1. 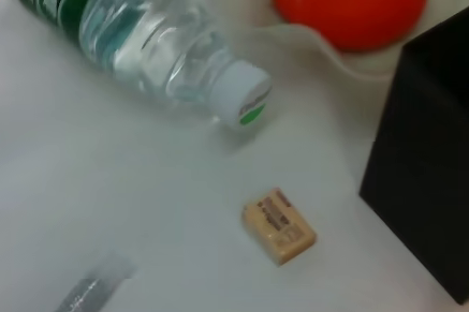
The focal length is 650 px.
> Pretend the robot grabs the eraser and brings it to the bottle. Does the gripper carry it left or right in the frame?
Left
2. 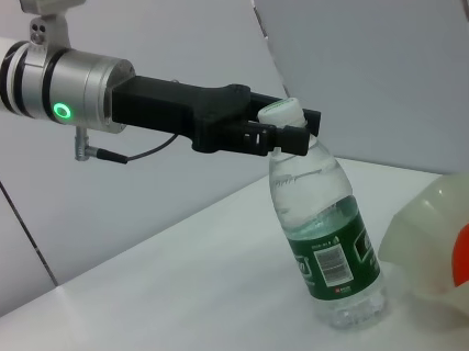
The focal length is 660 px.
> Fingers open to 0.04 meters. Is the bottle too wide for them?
Yes
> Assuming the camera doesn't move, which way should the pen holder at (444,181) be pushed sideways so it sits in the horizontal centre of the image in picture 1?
Left
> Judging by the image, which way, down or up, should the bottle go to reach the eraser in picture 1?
Down
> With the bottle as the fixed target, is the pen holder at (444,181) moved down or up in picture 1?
Up
